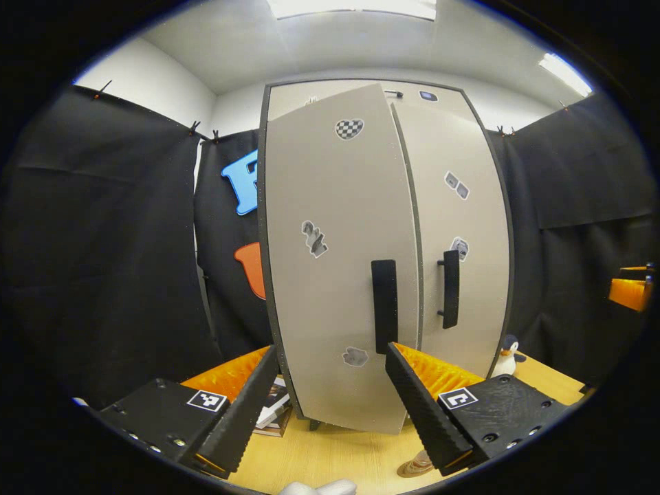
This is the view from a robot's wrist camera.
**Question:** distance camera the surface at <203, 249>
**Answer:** roughly 919 mm

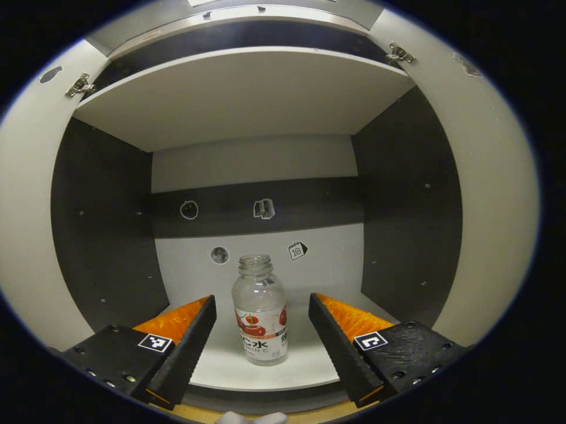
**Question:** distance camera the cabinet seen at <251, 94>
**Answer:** roughly 212 mm

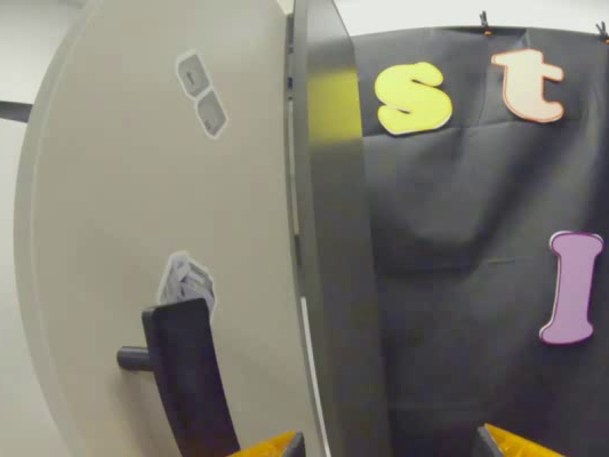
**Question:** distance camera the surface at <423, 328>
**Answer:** roughly 783 mm

